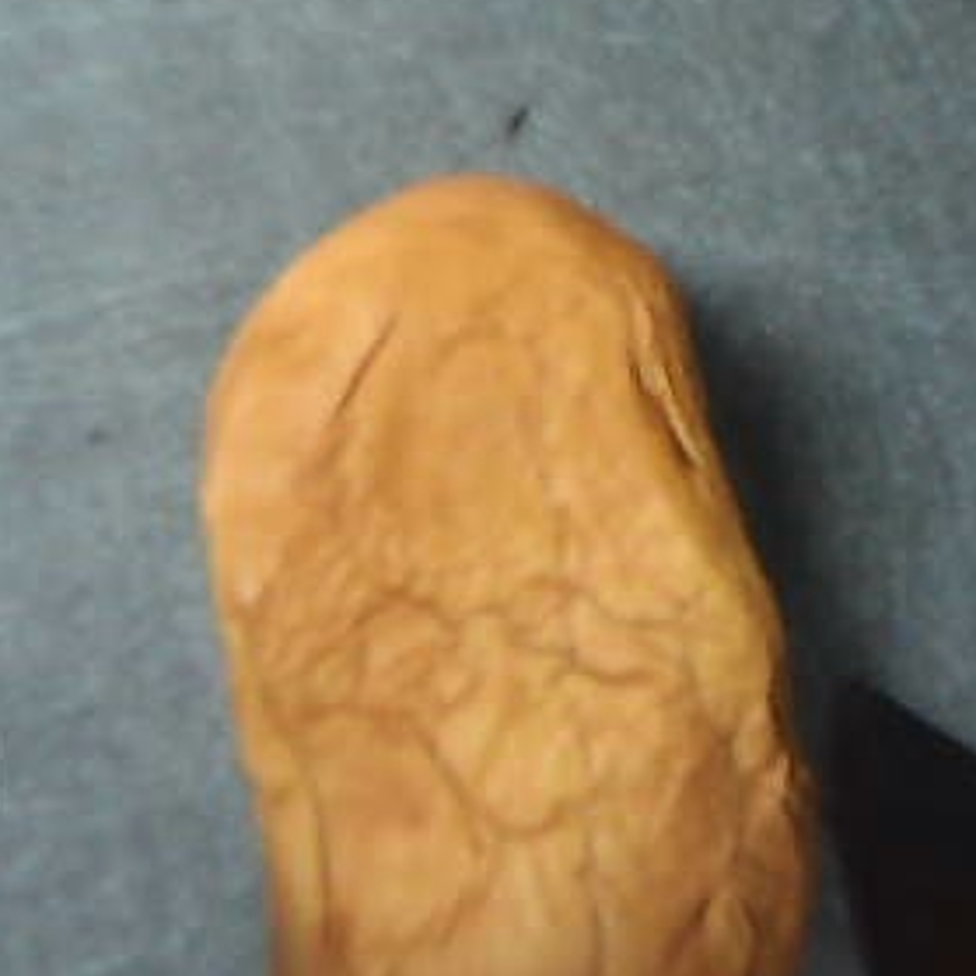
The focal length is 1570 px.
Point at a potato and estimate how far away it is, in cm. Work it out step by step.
Position in the image: (498, 683)
Opposite edges: (235, 735), (786, 656)
Apparent span = √((786 - 235)² + (735 - 656)²) = 557 px
Actual span ≈ 4.5 cm
Distance = focal length × actual span / apparent span = 1570 × 4.5 / 557 = 12.7 cm
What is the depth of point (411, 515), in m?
0.129
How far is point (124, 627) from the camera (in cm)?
17.6
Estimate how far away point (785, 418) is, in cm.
17.4
